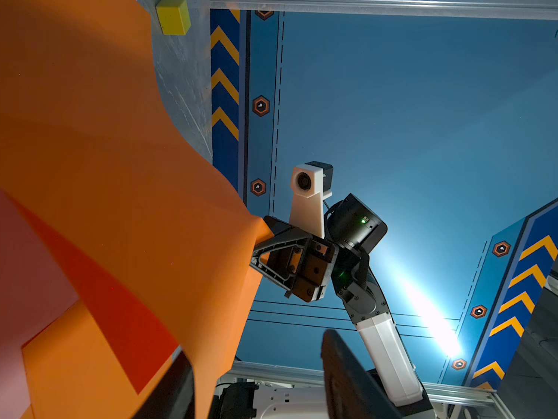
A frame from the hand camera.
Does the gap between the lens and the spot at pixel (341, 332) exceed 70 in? No
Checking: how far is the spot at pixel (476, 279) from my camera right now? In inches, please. 29.5 in
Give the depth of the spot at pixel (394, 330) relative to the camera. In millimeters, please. 398 mm
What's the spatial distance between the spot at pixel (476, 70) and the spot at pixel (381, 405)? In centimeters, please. 74.7 cm
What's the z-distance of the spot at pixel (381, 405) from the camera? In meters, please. 0.066 m
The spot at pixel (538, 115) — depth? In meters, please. 0.608 m
